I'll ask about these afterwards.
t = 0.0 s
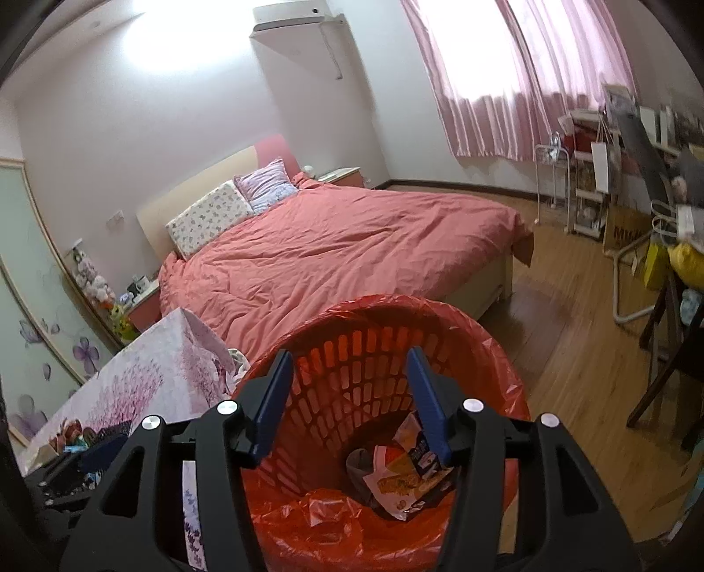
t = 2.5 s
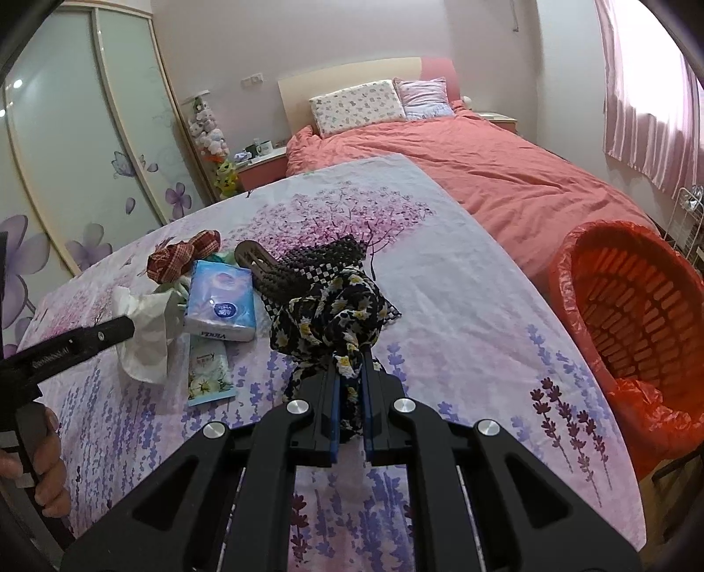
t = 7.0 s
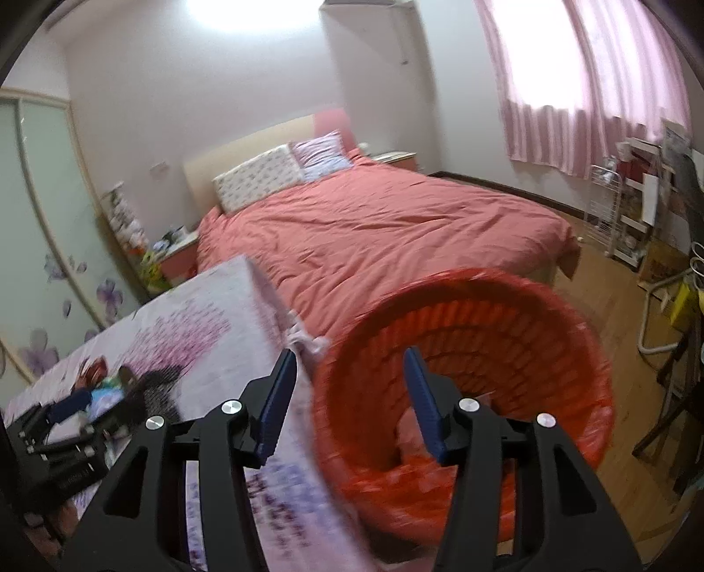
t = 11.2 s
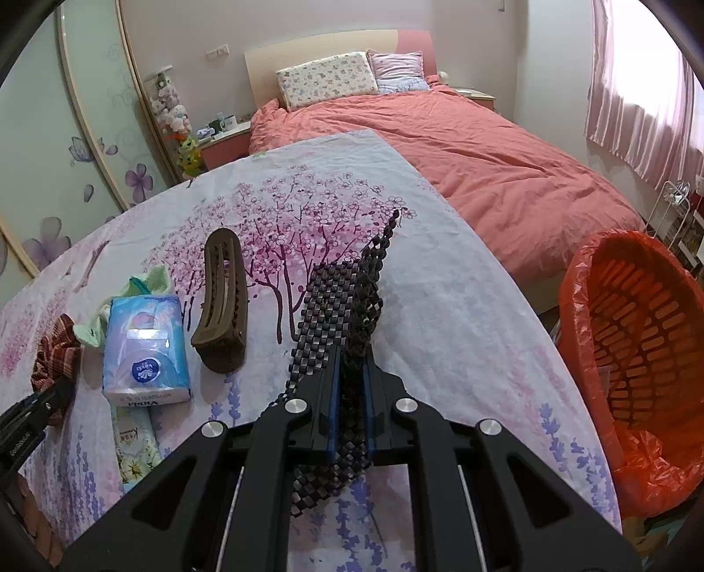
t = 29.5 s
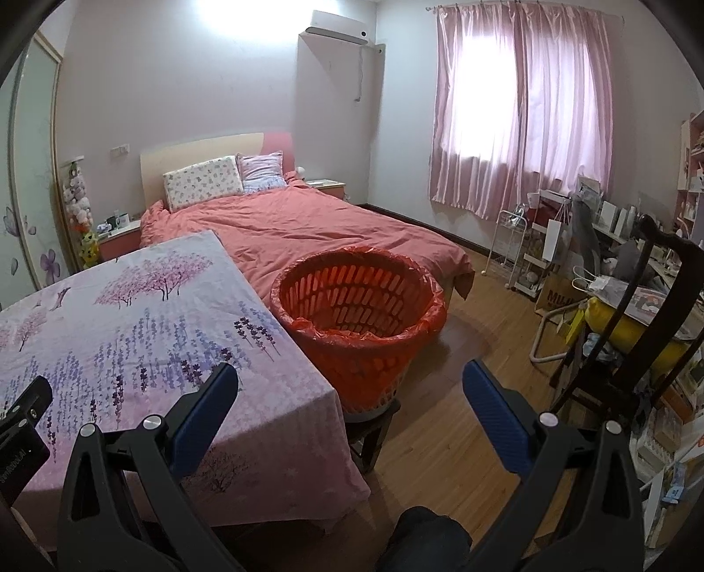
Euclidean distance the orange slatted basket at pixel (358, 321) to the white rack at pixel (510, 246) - 208.2cm
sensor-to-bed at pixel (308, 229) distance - 139.6cm
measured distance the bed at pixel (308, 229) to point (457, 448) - 124.2cm
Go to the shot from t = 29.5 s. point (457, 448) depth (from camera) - 83.9cm
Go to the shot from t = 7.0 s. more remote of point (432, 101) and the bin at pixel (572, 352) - Point (432, 101)
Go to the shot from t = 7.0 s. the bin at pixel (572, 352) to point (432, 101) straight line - 315.6cm
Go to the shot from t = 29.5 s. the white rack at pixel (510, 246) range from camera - 209.6cm
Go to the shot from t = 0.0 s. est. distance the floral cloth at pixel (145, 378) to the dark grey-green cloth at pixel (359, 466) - 36.2cm
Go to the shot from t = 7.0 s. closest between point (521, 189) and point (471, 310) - Point (471, 310)
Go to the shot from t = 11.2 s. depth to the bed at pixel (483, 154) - 82.1cm
